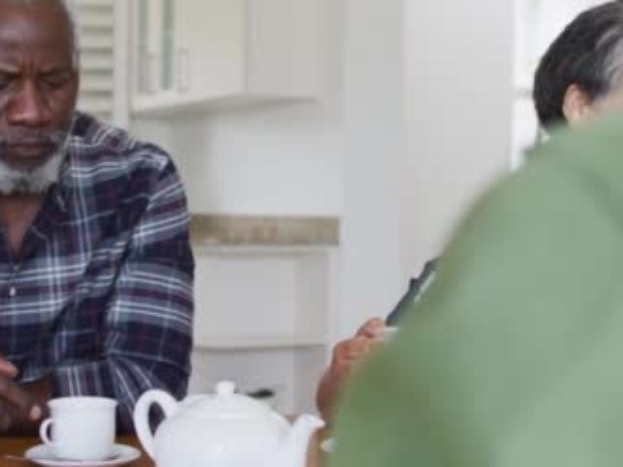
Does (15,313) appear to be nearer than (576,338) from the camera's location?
No

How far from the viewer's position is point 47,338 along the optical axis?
1.83 m

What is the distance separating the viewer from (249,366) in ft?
12.0

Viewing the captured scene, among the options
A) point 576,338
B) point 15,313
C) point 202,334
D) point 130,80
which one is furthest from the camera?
point 130,80

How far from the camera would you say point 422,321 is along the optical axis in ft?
1.02

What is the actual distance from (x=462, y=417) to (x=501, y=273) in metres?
0.04

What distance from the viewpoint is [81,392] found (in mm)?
1647

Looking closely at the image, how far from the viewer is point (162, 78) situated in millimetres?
4340

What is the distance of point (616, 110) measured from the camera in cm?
35

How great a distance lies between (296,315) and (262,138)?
2.24 feet

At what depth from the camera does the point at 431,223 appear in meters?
3.61

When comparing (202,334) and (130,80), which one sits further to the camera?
(130,80)

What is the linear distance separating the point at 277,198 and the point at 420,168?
1.70ft

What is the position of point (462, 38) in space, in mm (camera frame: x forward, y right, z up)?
(3673, 435, 565)

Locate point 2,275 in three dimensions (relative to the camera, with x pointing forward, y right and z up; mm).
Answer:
(1817, -455, -62)

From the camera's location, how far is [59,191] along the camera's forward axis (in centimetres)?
190

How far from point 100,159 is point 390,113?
151cm

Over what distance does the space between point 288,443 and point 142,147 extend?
945mm

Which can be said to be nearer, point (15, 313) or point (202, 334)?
point (15, 313)

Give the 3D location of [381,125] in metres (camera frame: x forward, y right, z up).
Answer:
(3.39, 0.19, 0.29)

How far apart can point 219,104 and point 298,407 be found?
41.1 inches

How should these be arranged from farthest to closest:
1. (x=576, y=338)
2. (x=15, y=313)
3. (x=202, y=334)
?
1. (x=202, y=334)
2. (x=15, y=313)
3. (x=576, y=338)

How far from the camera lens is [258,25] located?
11.5 feet
